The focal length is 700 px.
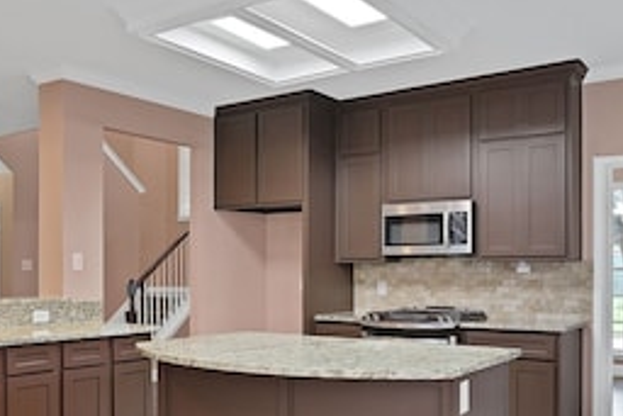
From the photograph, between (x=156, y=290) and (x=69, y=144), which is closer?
(x=69, y=144)

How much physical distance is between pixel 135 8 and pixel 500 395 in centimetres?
273

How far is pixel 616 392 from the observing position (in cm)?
722

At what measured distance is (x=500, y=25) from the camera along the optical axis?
431 centimetres

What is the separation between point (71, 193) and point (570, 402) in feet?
12.3

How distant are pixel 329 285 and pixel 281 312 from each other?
101 cm

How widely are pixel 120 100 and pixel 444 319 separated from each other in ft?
9.64

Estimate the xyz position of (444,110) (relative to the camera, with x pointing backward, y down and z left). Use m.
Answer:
(-5.57, -0.72, -1.00)

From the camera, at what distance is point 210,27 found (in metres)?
4.49

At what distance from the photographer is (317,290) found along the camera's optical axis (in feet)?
18.9

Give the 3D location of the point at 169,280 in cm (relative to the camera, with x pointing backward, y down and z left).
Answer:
(-885, 95, 183)

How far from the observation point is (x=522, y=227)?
5.17 metres

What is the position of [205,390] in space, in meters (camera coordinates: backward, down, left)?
(-3.29, 0.88, 0.51)

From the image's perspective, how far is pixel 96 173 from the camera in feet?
16.8

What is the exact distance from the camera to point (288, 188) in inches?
231

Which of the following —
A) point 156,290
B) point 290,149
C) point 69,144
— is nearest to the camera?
point 69,144

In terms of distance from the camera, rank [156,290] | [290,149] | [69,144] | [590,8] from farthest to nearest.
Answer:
1. [156,290]
2. [290,149]
3. [69,144]
4. [590,8]

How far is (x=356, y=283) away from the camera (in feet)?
20.6

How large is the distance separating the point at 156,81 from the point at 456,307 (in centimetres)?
292

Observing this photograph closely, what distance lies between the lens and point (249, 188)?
608 centimetres

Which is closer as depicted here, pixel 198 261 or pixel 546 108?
pixel 546 108

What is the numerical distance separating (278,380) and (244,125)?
346 centimetres

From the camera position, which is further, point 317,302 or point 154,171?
point 154,171
